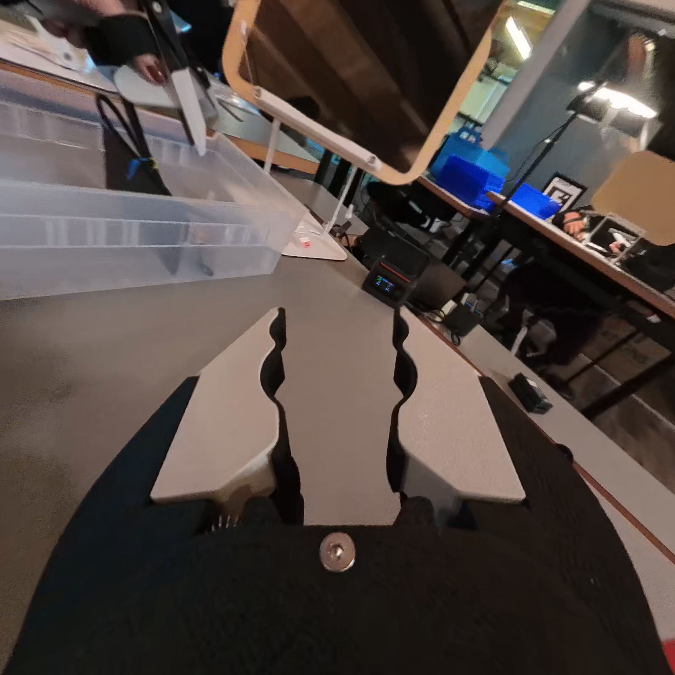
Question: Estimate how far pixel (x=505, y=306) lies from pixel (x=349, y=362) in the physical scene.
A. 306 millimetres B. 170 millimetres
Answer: A

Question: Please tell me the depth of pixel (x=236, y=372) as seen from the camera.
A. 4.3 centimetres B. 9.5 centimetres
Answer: B

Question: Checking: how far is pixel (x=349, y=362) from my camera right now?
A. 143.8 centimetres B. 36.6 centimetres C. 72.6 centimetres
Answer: B

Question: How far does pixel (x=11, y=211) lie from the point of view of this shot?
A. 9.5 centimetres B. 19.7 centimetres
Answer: B

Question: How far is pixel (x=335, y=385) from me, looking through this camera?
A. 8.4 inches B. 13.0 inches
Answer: B

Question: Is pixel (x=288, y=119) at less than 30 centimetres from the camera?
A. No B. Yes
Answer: A

